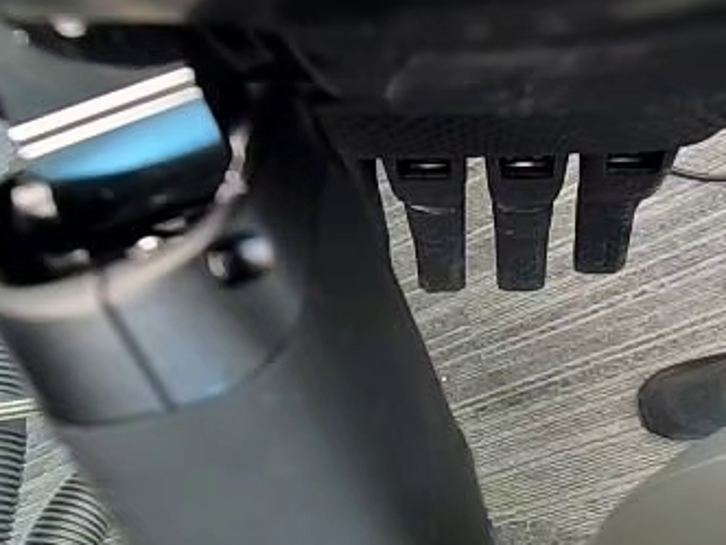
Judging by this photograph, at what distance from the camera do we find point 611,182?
0.402 feet

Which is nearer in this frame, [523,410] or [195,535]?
[195,535]

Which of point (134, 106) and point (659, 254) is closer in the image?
point (134, 106)

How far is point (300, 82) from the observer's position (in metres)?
0.063

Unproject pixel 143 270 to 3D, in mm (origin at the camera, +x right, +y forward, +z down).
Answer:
(-14, 47, 0)

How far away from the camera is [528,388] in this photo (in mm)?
637

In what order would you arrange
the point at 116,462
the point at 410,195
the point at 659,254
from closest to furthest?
the point at 116,462
the point at 410,195
the point at 659,254

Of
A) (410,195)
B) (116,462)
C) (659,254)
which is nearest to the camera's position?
(116,462)

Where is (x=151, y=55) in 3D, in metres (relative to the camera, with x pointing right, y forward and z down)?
(-0.015, 0.054, -0.016)

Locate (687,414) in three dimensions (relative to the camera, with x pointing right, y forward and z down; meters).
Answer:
(0.276, 0.522, 0.121)

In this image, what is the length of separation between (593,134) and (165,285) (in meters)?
0.060

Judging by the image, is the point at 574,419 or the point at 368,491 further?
the point at 574,419

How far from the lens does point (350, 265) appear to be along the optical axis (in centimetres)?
5.9

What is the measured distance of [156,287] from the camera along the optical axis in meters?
0.047

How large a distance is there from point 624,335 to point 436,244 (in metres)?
0.488

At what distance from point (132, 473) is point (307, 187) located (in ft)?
0.086

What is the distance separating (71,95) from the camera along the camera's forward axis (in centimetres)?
5.5

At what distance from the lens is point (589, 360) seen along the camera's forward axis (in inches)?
23.91

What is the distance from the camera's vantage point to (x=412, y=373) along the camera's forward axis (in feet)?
0.212

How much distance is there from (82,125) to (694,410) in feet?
1.853

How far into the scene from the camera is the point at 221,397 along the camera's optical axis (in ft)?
0.159

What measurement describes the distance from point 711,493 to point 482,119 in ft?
0.253
